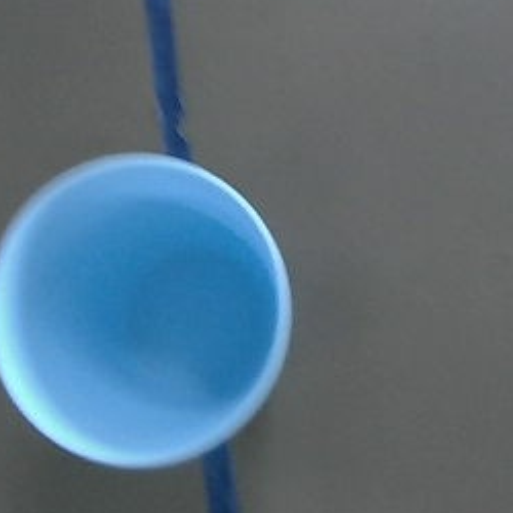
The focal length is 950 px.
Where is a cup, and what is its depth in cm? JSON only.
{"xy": [136, 304], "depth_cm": 31.8}
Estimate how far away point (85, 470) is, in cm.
31.6
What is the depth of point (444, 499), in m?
0.310
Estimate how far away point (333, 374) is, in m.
0.318
